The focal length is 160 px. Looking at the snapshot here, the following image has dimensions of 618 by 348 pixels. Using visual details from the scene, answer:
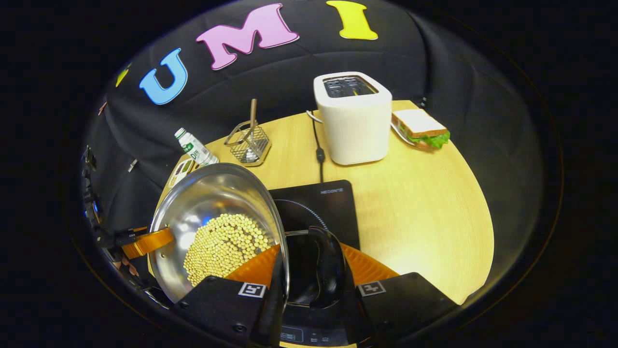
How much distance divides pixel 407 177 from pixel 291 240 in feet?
0.83

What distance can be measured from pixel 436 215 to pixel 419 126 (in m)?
0.23

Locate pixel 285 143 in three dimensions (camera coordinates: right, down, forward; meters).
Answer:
(-0.077, -0.117, 0.449)

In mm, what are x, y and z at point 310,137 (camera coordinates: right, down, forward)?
(-2, -131, 431)

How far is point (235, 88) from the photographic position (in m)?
0.52

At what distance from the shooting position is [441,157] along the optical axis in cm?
26.5

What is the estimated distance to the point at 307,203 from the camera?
24.1 centimetres

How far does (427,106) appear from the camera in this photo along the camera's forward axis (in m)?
0.60

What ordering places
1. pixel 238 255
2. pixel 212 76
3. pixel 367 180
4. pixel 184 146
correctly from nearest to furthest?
pixel 238 255, pixel 367 180, pixel 184 146, pixel 212 76

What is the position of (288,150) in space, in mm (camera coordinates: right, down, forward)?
(-61, -87, 421)

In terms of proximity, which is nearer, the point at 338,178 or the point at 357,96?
the point at 357,96

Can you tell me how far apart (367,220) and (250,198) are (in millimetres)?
188

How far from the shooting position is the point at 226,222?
0.677 feet

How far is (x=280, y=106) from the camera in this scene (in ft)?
2.07

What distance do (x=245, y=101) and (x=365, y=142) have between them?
0.60 metres

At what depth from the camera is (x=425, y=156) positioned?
282 mm

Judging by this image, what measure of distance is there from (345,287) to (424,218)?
8.93 inches

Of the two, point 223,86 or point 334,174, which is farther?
point 223,86

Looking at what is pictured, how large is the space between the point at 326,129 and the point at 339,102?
67 mm

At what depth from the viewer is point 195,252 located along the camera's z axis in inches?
7.21

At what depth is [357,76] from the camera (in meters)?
0.28

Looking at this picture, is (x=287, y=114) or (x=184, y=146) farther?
(x=287, y=114)

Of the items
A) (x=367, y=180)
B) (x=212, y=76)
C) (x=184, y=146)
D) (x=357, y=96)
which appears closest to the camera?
(x=357, y=96)
